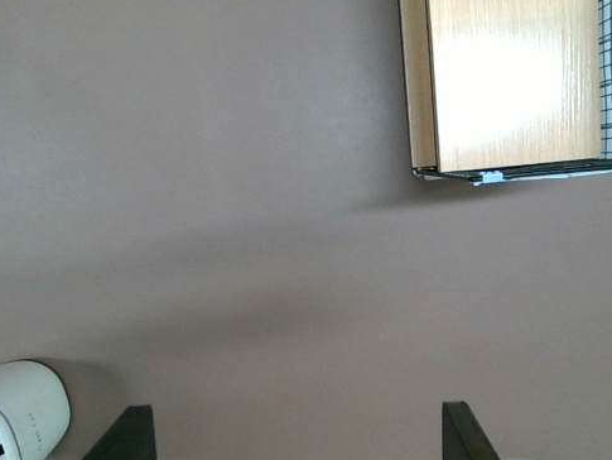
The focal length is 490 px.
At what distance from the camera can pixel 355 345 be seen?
64.1cm

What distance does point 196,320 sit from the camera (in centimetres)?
64.5

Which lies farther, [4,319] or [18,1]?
[4,319]

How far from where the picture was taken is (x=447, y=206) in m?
0.612

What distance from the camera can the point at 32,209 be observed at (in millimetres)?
635

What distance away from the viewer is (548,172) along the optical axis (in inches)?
14.80

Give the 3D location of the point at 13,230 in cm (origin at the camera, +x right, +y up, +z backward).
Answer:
(-37.4, -0.1, -63.9)

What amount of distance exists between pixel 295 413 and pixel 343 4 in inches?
20.86

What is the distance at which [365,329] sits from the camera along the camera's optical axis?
0.638 metres

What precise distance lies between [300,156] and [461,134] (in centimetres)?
22.2

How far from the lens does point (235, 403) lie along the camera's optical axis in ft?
2.161

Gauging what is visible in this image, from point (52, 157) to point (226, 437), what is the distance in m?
0.431

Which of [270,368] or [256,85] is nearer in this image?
[256,85]

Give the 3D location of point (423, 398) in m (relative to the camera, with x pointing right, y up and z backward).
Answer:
(0.159, -0.228, -0.647)

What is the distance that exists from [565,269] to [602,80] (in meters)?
0.269

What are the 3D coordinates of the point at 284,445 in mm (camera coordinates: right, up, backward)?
(-29, -295, -664)

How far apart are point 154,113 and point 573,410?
2.227 ft

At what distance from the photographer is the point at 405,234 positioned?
619mm

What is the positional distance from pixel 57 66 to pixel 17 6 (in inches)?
3.21

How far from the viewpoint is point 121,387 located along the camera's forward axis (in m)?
0.662
